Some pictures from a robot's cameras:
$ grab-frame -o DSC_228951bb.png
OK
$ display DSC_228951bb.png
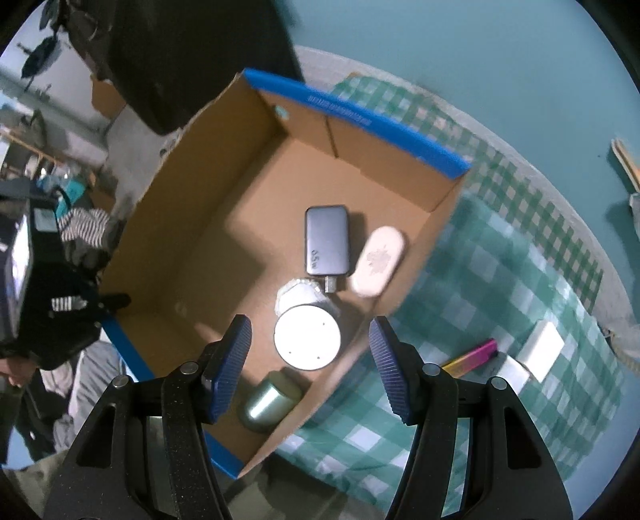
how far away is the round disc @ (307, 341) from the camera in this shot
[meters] 0.199 metres
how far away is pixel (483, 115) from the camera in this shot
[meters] 0.467 metres
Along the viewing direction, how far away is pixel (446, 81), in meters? 0.458 metres
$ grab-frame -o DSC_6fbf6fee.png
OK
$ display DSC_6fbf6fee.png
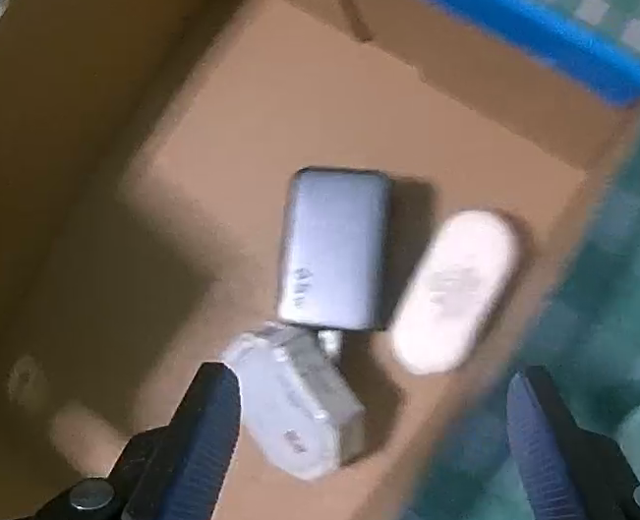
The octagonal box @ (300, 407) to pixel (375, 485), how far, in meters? 0.061 metres
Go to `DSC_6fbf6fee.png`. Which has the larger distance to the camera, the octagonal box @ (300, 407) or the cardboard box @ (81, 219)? The cardboard box
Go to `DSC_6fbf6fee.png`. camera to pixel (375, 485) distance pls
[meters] 0.262 metres
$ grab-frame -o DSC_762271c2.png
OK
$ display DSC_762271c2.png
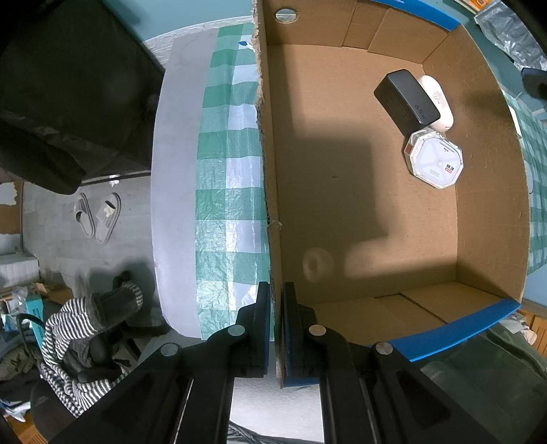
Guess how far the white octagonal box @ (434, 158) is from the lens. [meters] 0.168 metres
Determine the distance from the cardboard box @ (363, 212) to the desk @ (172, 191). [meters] 0.189 metres
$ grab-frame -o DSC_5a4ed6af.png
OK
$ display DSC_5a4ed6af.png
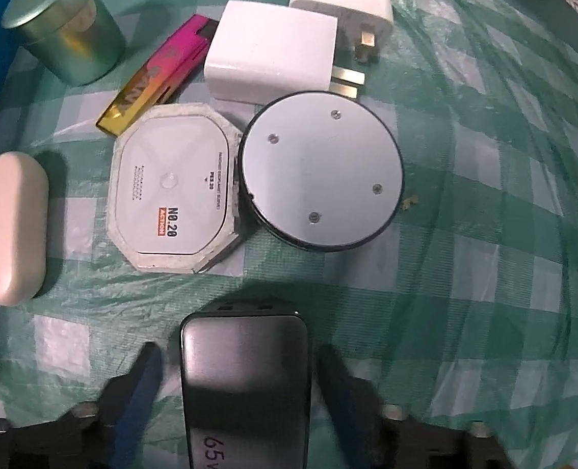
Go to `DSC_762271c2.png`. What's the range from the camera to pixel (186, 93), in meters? 0.200 metres
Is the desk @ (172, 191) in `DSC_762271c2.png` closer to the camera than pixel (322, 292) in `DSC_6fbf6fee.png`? Yep
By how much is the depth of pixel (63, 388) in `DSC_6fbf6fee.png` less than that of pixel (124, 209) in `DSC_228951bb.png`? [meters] 0.985 metres
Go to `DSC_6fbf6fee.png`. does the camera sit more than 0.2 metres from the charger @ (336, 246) Yep
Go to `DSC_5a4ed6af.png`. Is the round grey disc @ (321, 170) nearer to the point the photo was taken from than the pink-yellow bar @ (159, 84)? Yep
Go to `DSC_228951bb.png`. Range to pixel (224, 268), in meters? 0.279 metres
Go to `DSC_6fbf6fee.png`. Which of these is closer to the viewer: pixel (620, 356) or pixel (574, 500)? Pixel (574, 500)
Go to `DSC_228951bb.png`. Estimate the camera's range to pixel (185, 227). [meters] 0.259 metres
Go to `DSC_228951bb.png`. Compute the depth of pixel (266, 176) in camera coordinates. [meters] 0.283 metres
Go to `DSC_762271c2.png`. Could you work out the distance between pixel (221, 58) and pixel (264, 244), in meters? 0.221 metres
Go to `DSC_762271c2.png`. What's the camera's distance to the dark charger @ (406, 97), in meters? 0.155 metres
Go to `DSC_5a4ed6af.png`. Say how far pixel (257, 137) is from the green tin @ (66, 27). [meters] 0.103 metres
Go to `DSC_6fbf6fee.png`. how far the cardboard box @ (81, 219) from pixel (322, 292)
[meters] 0.153 metres
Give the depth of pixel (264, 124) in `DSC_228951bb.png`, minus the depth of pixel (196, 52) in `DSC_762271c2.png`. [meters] 0.061 metres
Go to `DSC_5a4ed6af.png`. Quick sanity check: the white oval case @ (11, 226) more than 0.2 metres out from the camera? Nope
